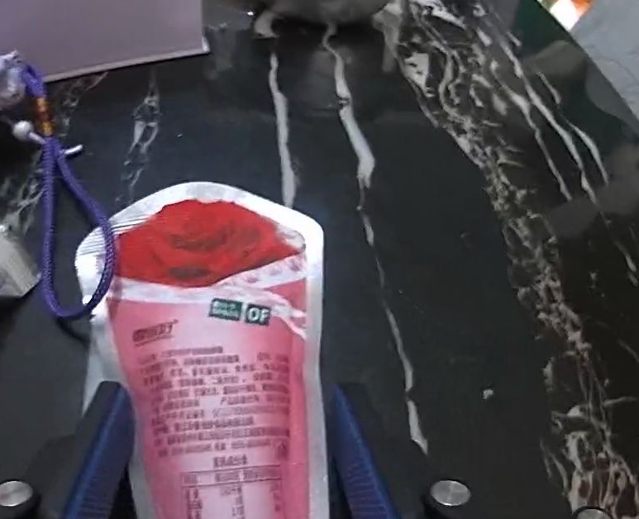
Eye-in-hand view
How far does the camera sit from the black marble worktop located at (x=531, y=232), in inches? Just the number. 7.0
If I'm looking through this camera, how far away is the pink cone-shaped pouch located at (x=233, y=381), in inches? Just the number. 4.7
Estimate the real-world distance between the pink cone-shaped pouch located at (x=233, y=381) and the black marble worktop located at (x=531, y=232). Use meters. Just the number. 0.122
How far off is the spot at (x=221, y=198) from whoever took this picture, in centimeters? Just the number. 15.8
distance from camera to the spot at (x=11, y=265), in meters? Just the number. 0.131
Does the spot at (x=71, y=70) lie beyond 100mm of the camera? yes
